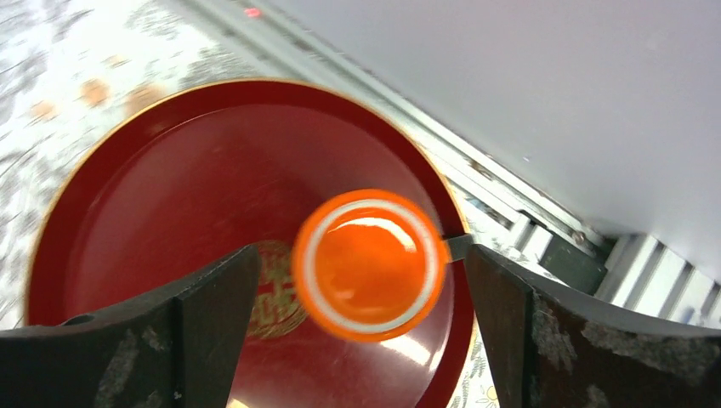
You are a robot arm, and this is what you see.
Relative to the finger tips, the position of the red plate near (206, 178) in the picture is higher.
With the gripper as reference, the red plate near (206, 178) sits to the left.
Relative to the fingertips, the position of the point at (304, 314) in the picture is lower.
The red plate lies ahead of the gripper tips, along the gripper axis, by 11 cm.
